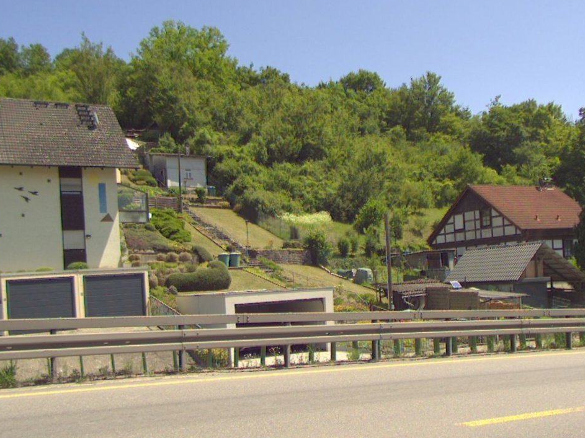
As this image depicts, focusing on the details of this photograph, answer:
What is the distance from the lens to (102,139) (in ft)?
117

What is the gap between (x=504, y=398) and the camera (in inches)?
298

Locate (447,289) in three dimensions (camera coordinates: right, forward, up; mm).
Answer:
(7599, 30188, -3354)

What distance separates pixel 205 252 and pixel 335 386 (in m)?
28.7

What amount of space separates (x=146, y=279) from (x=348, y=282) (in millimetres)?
13257

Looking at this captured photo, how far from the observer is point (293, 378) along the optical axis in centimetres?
883

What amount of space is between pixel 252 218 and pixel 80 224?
22.8m

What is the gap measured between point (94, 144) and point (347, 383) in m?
29.7

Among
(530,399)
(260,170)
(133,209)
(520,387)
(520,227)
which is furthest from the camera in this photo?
(260,170)

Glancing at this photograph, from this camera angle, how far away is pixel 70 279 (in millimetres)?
24943

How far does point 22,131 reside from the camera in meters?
33.9

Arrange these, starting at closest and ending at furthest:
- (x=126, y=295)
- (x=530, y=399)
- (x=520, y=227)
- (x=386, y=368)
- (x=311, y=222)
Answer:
(x=530, y=399) < (x=386, y=368) < (x=126, y=295) < (x=520, y=227) < (x=311, y=222)

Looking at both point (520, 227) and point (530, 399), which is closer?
point (530, 399)

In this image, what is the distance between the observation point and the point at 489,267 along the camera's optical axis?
39.4 m

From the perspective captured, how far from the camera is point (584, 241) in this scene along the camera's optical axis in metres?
39.7

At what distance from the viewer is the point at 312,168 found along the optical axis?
62.6 m

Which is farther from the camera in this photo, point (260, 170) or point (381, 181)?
point (381, 181)

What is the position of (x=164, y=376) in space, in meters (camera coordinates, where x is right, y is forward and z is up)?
(-1.87, 8.71, -2.22)

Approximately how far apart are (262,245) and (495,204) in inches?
725

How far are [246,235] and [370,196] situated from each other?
14502mm

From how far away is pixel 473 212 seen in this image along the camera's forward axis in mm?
50477

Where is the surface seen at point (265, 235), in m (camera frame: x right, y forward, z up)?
(-2.03, 45.77, -1.24)

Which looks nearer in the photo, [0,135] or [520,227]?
[0,135]
